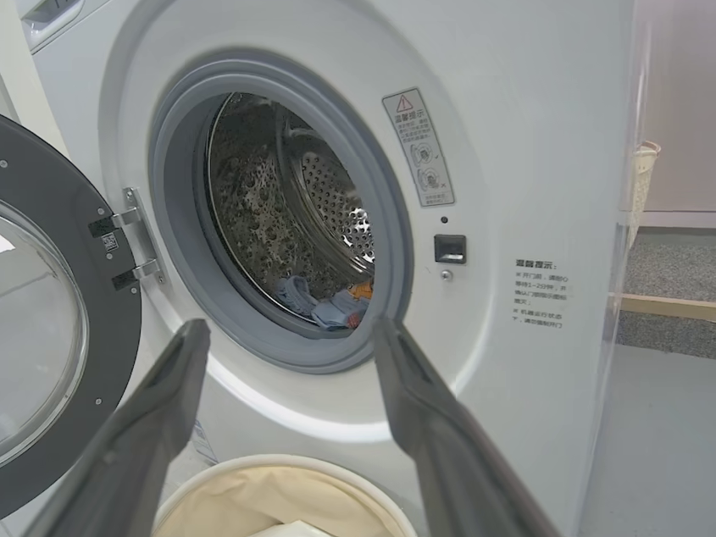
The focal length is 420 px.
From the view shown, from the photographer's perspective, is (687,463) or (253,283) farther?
(687,463)

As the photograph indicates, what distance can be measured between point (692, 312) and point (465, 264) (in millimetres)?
777

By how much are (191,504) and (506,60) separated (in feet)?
1.837

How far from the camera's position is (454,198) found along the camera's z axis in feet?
1.028

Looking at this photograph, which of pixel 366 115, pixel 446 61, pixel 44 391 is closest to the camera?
pixel 446 61

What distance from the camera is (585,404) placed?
1.026 ft

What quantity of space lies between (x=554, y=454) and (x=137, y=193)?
52.2 cm

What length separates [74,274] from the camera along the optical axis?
0.455 m

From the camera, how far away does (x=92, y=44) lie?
0.400 m

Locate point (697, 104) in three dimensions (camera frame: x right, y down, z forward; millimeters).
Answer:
(711, -346, 967)

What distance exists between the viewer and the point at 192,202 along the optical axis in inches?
20.33

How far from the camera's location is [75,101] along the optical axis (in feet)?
1.478

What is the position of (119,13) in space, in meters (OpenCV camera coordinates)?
(-0.227, -0.247, 0.364)

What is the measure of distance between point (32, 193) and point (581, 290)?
1.701 ft

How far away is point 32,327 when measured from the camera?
42.8 centimetres

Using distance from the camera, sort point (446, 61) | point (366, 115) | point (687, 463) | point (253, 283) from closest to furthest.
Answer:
point (446, 61) → point (366, 115) → point (253, 283) → point (687, 463)

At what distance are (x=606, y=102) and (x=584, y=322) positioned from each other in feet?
0.438

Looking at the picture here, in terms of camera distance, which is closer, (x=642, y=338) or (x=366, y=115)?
(x=366, y=115)

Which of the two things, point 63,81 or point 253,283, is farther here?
point 253,283

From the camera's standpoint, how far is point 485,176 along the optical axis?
27.8 cm

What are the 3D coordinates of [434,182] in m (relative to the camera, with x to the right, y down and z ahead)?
(0.054, -0.063, 0.316)

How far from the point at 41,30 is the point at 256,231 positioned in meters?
0.367

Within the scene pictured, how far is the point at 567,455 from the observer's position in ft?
1.106
